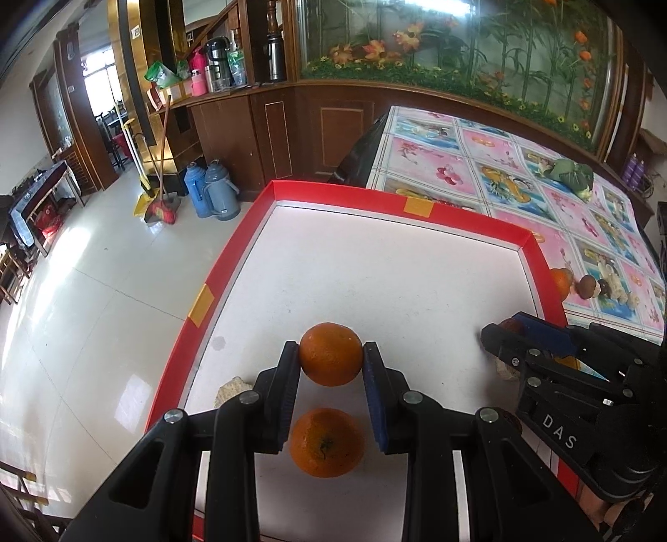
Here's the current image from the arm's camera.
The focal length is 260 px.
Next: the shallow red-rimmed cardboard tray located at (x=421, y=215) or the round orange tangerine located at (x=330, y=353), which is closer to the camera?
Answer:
The round orange tangerine.
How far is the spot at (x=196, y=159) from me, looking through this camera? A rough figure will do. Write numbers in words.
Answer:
One hundred sixty-one centimetres.
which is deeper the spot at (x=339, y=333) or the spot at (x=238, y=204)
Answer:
The spot at (x=238, y=204).
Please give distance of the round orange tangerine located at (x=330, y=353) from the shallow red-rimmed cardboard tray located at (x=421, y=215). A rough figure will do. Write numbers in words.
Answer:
Sixteen centimetres.
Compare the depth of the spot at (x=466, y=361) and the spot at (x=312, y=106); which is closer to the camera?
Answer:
The spot at (x=466, y=361).
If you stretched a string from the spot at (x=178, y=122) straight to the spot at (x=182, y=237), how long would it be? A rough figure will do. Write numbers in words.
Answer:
Eighty-seven centimetres.
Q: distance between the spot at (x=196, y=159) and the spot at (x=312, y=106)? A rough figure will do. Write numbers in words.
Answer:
One hundred six centimetres.
